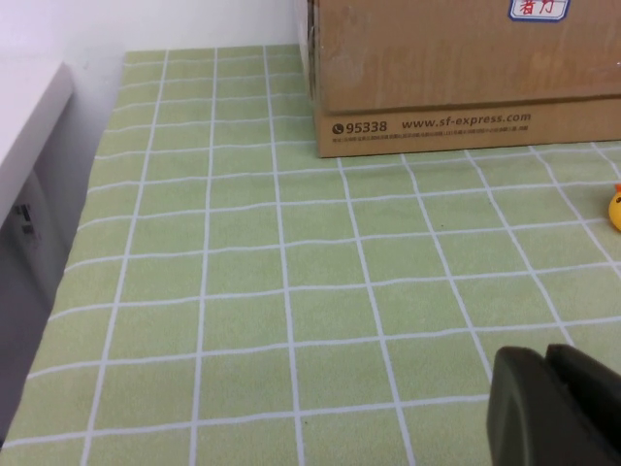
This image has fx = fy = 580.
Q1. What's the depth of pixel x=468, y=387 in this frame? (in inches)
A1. Approximately 11.5 inches

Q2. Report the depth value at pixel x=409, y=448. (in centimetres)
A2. Approximately 26.7 centimetres

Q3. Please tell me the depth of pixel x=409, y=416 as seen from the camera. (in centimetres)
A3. Approximately 28.0 centimetres

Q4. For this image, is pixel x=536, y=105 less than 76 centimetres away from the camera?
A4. Yes

